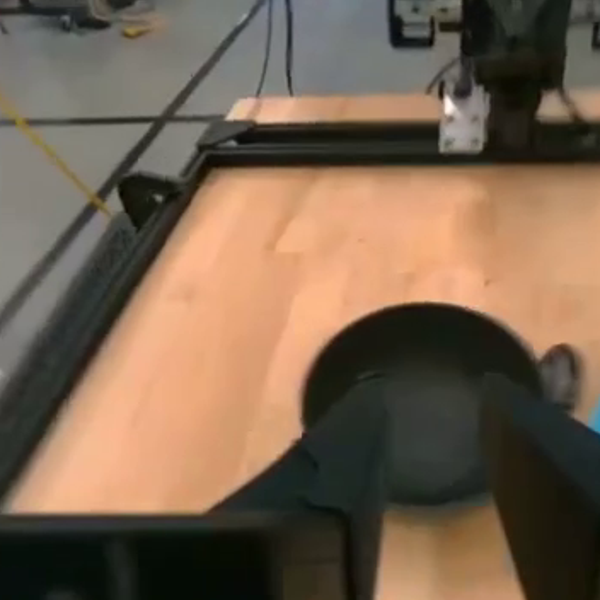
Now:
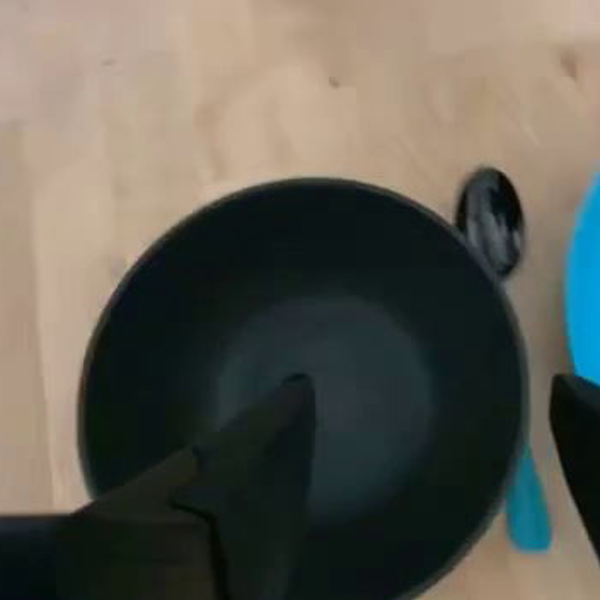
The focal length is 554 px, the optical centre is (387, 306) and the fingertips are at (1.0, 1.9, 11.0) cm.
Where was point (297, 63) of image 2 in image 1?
[469, 266]
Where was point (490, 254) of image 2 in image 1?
[554, 388]
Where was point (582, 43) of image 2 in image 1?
out of view
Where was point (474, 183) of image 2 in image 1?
[558, 350]
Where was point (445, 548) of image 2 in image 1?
[455, 495]
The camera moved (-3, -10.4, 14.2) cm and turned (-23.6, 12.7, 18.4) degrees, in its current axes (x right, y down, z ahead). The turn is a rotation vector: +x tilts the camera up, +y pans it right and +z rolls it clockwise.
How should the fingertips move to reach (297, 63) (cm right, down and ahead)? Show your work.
Same point in image 1: (469, 266)
Lens distortion: small
With the camera's turn undone = (469, 266) rotated by (23.6, -12.7, -18.4) degrees = (289, 12)
Parallax in y = 12 - 63 = -51 px
Pixels from centre = 12 - 306 = -294 px
Depth = (focal length * move down - pixels from centre * move ahead) / parallax = (554 * (-10.4) - (-294) * 14.2) / (-51) = (-5761.6 - (-4174.8)) / (-51) = -1586.8 / (-51) = 31.1 cm
Right of the camera = (x - centre x) * depth / focal length = (297 - 387) * 31.1 / 554 = -5.1 cm
Down from the camera = (y - centre y) * depth / focal length = (63 - 306) * 31.1 / 554 = -13.6 cm
From the fingertips = (right, down, depth) - fingertips = (-5.1, -13.6, 31.1) - (1.0, 1.9, 11.0) = (-6.1, -15.5, 20.1) cm
Between the fingers? no
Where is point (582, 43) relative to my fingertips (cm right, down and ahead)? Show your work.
Same point in image 1: out of view, so can't triangulate
Depth by eye ~ 30.1 cm
Right of the camera ~ 10.7 cm
Down from the camera ~ -14.5 cm
From the fingertips = (right, down, depth) - fingertips = (10.7, -14.5, 30.1) - (1.0, 1.9, 11.0) = (9.7, -16.4, 19.1) cm
Between the fingers? no
